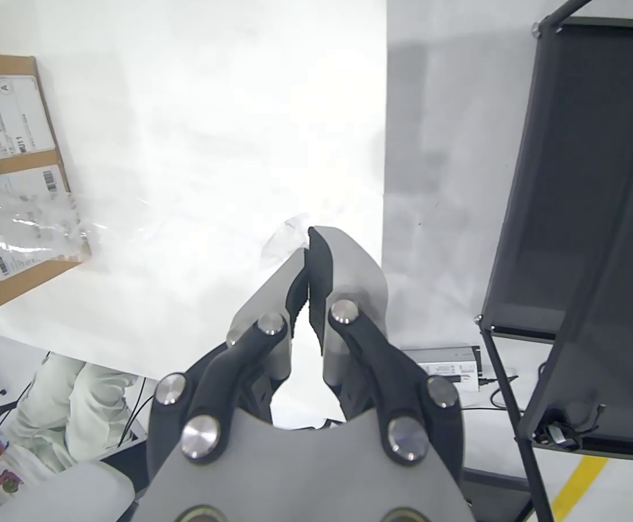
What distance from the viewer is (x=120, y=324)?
39.3cm

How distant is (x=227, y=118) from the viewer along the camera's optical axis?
22.2cm

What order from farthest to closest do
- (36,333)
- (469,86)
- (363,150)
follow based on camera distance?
(469,86) → (36,333) → (363,150)

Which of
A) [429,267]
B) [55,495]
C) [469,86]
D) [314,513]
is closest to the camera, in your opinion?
[314,513]

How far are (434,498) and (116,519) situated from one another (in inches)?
23.06

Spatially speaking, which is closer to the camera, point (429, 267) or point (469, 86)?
point (469, 86)

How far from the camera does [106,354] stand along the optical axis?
44.2 centimetres

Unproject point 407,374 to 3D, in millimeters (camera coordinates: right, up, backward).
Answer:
(24, -31, -73)

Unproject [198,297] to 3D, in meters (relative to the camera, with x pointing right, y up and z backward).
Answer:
(-0.144, -0.044, -0.325)

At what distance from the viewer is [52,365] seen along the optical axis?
75.0 centimetres

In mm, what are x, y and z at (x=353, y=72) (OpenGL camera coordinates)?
(25, 132, -183)

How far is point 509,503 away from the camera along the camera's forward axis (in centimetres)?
109.3

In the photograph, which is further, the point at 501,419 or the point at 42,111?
the point at 501,419

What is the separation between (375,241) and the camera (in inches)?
9.21

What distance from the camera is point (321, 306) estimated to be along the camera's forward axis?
107mm

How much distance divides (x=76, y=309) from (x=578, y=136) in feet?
3.486

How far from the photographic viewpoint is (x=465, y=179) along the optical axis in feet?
2.359

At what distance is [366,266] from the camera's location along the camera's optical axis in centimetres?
10.2

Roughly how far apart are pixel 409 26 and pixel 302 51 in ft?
2.120

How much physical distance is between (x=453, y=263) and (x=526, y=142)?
14.57 inches

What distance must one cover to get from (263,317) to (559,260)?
2.958 feet

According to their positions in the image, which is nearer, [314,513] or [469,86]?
[314,513]

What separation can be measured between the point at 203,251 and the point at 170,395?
244mm
